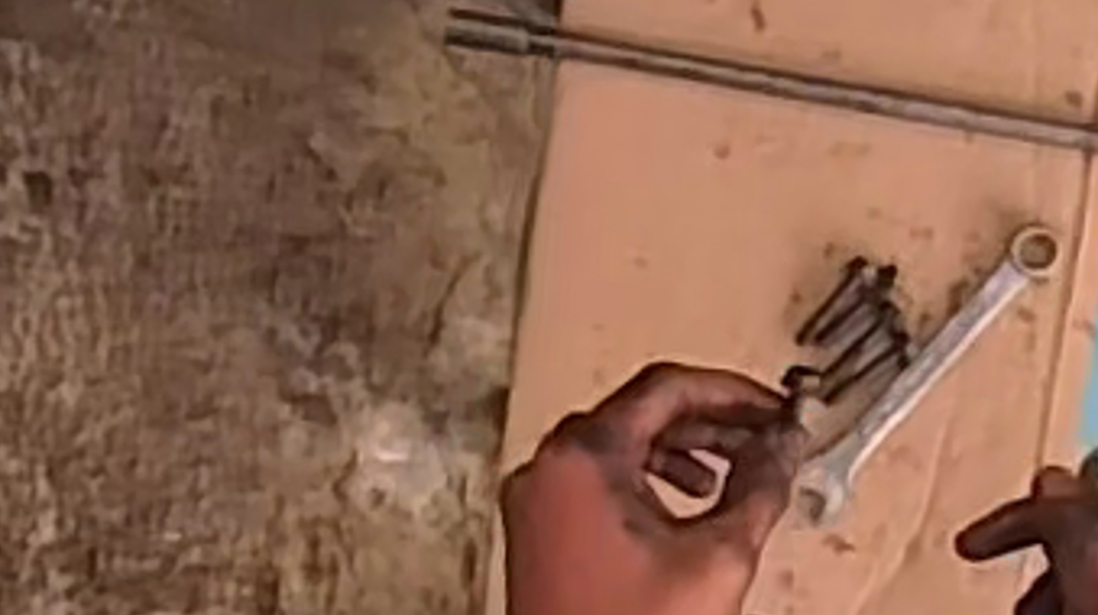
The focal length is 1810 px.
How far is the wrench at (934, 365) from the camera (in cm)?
68.1
